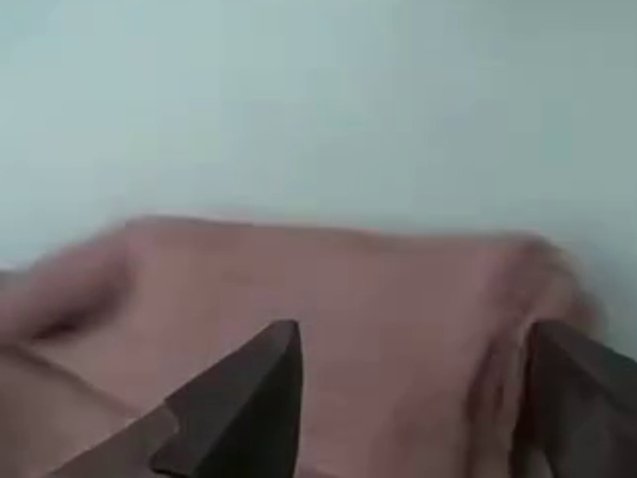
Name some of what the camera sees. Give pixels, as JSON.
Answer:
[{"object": "towel", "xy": [349, 315]}]

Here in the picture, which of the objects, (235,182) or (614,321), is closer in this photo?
(614,321)

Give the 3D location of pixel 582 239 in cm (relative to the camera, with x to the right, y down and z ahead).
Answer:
(5.6, 0.0, 13.3)

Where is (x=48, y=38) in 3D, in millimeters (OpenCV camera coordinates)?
(-126, -94, 308)

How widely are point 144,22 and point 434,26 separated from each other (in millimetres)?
136

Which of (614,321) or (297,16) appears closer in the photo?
(614,321)

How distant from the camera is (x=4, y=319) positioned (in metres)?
0.216

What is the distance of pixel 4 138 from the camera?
317 mm

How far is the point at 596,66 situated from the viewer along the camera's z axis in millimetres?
137

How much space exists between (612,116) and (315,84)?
0.087m

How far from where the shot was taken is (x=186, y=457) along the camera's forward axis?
0.063 m

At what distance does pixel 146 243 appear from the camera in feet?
0.647

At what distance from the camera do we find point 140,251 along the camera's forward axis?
198 mm

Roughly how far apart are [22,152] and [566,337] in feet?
0.902

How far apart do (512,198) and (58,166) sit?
0.206 m

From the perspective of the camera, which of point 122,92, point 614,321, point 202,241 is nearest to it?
point 614,321

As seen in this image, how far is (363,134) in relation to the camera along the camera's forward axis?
175 millimetres

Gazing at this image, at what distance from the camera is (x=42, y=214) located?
0.916ft
